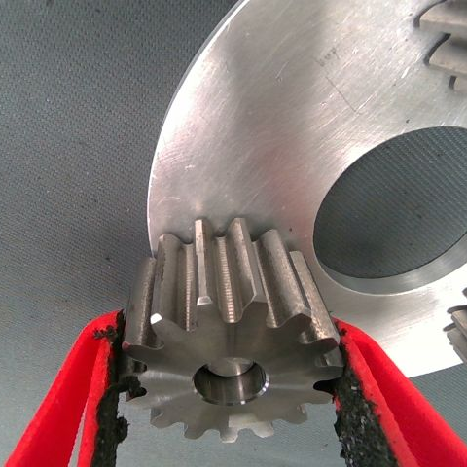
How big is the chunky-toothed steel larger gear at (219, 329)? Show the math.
Physical span ≈ 4.2 cm
Endpoints: (122, 344), (328, 313)
Apparent span = √((328 − 122)² + (344 − 313)²) = 208 px
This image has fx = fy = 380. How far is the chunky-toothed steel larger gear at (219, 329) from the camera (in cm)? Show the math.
Distance = focal length × physical span ÷ apparent span = 380 × 4.2 ÷ 208 = 7.7 cm
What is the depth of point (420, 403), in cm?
6.6
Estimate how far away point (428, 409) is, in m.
0.065
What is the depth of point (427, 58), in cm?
7.7
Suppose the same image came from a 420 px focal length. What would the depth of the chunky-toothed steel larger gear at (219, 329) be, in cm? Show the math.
Distance = focal length × physical span ÷ apparent span = 420 × 4.2 ÷ 208 = 8.5 cm
